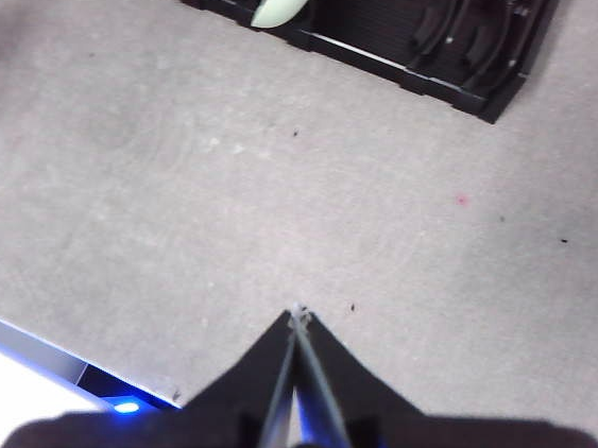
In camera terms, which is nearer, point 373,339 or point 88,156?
point 373,339

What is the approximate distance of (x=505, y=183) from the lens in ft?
1.374

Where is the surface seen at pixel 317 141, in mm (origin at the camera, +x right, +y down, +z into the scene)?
(17, -76, 439)

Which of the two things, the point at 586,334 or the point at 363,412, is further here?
the point at 586,334

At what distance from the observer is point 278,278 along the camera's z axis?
41.3 centimetres

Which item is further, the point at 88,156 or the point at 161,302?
the point at 88,156

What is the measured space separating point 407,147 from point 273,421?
374 millimetres

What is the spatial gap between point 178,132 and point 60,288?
174 millimetres

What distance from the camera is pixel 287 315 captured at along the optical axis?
12.3cm

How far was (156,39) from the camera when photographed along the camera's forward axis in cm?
47.1

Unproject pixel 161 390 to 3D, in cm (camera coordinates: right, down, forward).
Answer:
(-11.4, 13.8, 39.8)

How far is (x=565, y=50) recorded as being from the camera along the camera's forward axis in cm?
44.3

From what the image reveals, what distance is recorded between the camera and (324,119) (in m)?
0.443

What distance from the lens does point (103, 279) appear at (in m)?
0.421

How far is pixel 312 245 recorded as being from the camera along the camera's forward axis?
41.8cm

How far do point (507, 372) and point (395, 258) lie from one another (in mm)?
126

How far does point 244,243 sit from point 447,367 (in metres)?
0.199

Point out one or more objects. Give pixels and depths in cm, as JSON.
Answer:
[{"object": "plate rack", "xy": [410, 39], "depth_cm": 44.7}]
